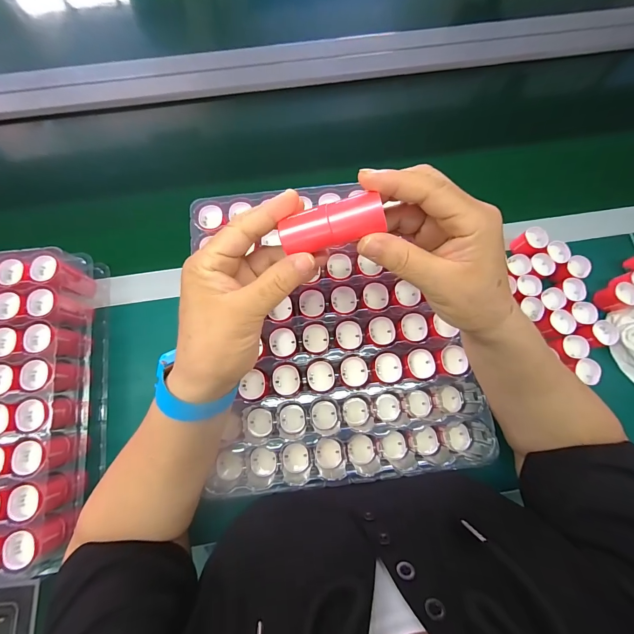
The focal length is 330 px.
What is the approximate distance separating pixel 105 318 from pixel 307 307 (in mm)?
266

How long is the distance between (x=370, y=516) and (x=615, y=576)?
0.15 metres

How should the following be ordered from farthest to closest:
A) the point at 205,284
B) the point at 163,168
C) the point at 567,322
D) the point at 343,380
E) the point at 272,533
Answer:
the point at 163,168 > the point at 567,322 > the point at 343,380 > the point at 272,533 > the point at 205,284

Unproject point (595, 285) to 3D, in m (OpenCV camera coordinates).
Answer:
(0.396, -0.044, 0.463)

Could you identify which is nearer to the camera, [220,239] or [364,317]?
[220,239]

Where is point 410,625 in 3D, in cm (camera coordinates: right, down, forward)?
(5.6, 18.3, 19.3)

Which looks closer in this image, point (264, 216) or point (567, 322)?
point (264, 216)

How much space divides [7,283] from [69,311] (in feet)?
0.24

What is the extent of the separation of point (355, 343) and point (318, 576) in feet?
0.69

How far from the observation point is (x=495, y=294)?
22.2cm

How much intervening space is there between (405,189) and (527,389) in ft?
0.66

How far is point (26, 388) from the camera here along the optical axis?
0.34 m

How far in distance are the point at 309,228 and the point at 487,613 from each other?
0.822ft

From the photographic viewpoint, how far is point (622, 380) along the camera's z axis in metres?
0.42

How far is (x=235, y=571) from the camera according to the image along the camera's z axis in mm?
243

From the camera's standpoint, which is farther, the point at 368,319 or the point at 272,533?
the point at 368,319

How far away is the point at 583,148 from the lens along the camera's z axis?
0.68m

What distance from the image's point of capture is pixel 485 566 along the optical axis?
0.692ft

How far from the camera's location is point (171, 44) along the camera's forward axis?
1166mm

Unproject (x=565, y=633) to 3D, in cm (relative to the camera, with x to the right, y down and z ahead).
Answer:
(12.7, 16.2, 16.6)

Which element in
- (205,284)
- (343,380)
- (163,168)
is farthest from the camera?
(163,168)

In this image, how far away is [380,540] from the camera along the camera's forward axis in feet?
0.80

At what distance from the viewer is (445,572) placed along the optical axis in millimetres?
215
